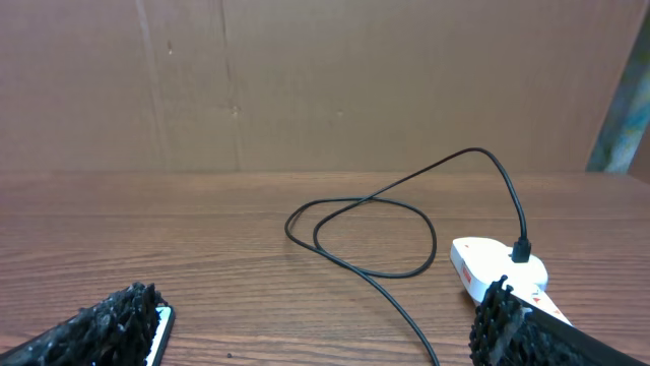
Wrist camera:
how far between the surface at (312,164) and the socket near (498,266)
Roughly 400 mm.
quick check: the surface at (62,232) or the surface at (312,164) closer to cam?
The surface at (62,232).
The surface at (389,145) or the socket near (498,266), farther from camera?
The surface at (389,145).
Is the camera closer to the surface at (649,259) than to the surface at (549,70)? Yes or no?
Yes.
